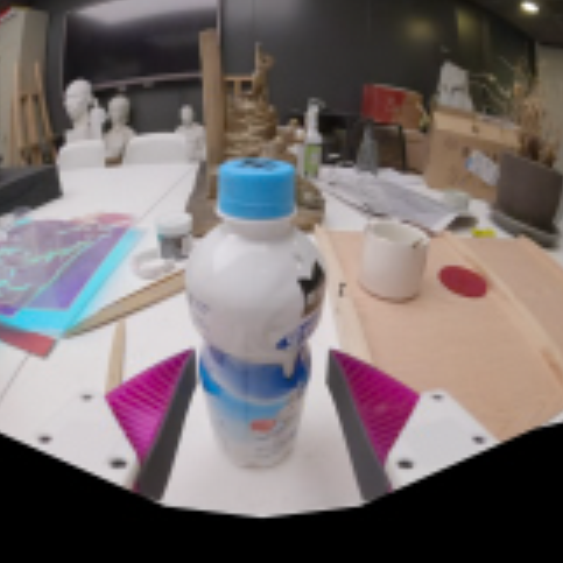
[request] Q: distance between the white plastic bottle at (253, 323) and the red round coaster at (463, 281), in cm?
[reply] Roughly 44.2 cm
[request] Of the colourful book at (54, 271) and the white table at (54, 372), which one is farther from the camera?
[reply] The colourful book
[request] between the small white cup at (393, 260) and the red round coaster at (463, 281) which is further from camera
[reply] The red round coaster
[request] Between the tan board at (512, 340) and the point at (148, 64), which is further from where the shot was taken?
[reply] The point at (148, 64)
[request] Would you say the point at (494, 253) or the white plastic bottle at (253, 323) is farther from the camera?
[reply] The point at (494, 253)
